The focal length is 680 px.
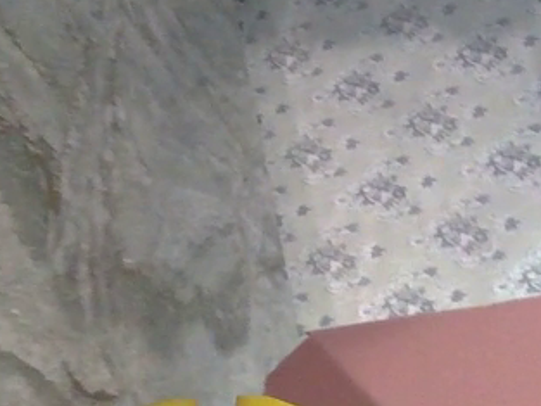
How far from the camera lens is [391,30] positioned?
0.736m

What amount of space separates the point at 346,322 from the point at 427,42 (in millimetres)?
303

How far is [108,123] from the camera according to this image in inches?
12.56

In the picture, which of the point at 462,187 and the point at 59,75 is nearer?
the point at 59,75

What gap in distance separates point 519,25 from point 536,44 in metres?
0.026

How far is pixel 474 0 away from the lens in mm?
718

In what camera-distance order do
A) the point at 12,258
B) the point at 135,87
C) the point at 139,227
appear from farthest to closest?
the point at 135,87, the point at 139,227, the point at 12,258

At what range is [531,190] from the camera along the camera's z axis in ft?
2.208

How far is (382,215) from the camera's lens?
0.704 m

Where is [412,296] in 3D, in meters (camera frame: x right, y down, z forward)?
(0.137, 0.091, 0.683)

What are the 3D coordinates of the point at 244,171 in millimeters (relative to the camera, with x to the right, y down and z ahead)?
(-22, -26, 566)

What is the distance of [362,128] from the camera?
0.725 m

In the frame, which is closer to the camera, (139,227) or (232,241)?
(139,227)

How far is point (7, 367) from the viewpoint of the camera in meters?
0.206

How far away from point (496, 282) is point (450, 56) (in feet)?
0.767

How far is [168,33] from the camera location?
446mm

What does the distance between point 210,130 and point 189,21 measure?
8.6cm
